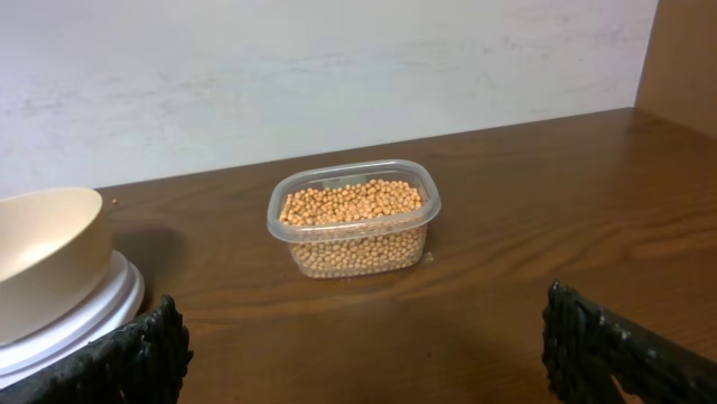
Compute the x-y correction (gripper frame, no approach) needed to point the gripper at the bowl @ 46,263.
22.5cm to the left; 7.9cm down
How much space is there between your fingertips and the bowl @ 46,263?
27.9cm
